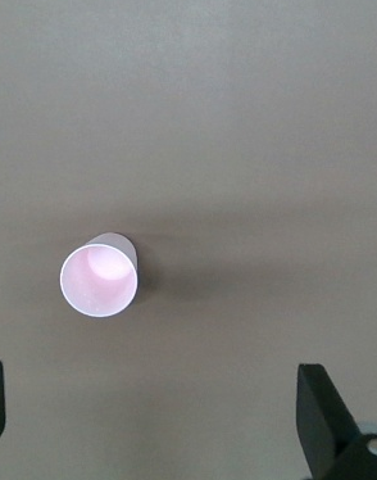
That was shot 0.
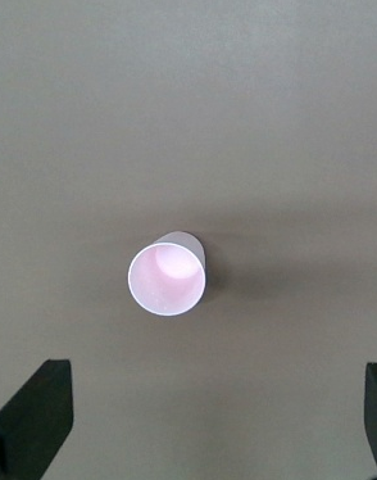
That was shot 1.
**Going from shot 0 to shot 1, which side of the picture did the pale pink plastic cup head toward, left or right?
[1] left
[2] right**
[2]

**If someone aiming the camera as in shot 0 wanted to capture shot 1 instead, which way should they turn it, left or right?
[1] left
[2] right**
[1]

